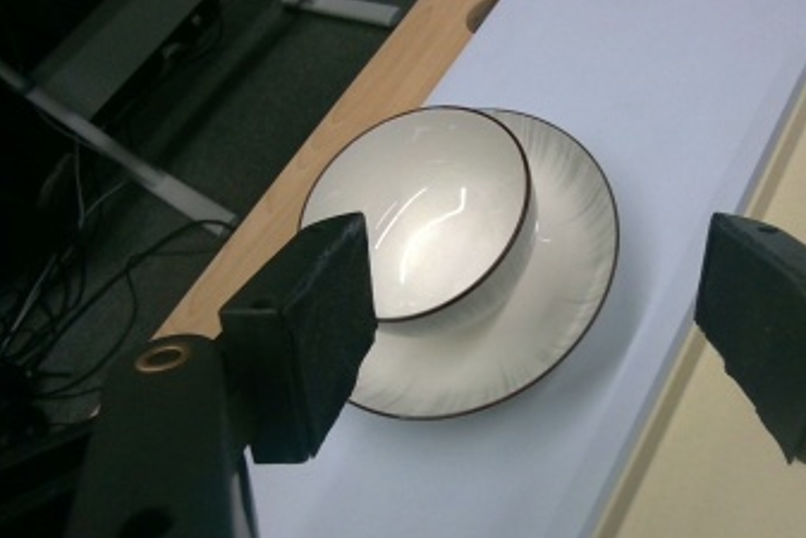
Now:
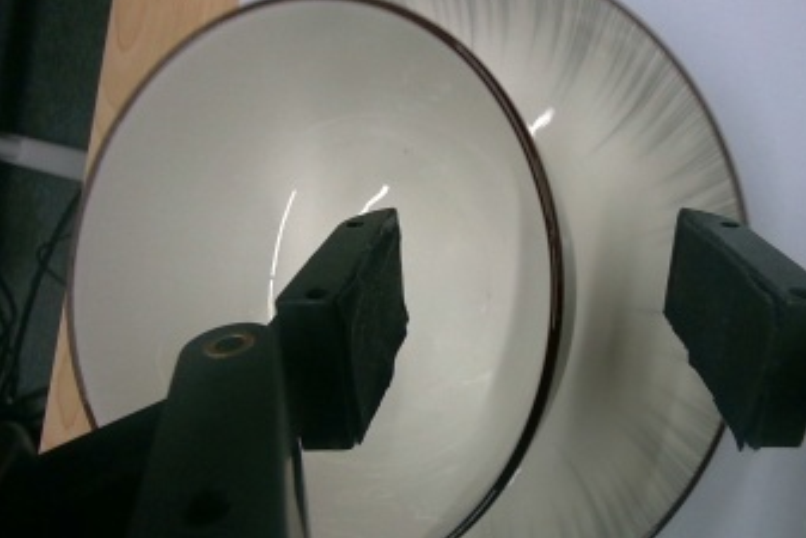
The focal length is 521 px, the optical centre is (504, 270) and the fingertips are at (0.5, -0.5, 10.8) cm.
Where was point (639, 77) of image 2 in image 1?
[593, 190]
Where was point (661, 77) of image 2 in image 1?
[601, 190]
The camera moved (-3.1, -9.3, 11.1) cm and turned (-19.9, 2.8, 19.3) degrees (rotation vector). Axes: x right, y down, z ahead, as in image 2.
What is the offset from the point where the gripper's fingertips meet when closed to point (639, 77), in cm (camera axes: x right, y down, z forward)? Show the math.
In image 1: (593, 190)
Lens distortion: small
Without the rotation = (593, 190) rotated by (19.9, -2.8, -19.3) degrees = (509, -35)
Disparity in x = 509 - 639 = -130 px
Pixels from centre = 509 - 504 = 5 px
Depth = (focal length × move right - pixels from centre × move ahead) / disparity = (521 × (-3.1) - 5 × 11.1) / (-130) = (-1615.1 - 55.5) / (-130) = -1670.6 / (-130) = 12.9 cm
Right of the camera = (x - centre x) × depth / focal length = (639 - 504) × 12.9 / 521 = 3.3 cm
Down from the camera = (y - centre y) × depth / focal length = (77 - 270) × 12.9 / 521 = -4.8 cm
Offset = (right, down, depth) - fingertips = (3.3, -4.8, 12.9) - (0.5, -0.5, 10.8) = (2.8, -4.3, 2.1) cm
Would closing now pinch that exact spot? no
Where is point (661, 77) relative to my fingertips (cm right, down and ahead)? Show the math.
In image 1: (601, 190)
Lens distortion: small
Without the rotation = (601, 190) rotated by (19.9, -2.8, -19.3) degrees = (517, -38)
Disparity in x = 517 - 661 = -144 px
Pixels from centre = 517 - 504 = 13 px
Depth = (focal length × move right - pixels from centre × move ahead) / disparity = (521 × (-3.1) - 13 × 11.1) / (-144) = (-1615.1 - 144.3) / (-144) = -1759.4 / (-144) = 12.2 cm
Right of the camera = (x - centre x) × depth / focal length = (661 - 504) × 12.2 / 521 = 3.7 cm
Down from the camera = (y - centre y) × depth / focal length = (77 - 270) × 12.2 / 521 = -4.5 cm
Offset = (right, down, depth) - fingertips = (3.7, -4.5, 12.2) - (0.5, -0.5, 10.8) = (3.2, -4.0, 1.4) cm
Would closing now pinch that exact spot? no
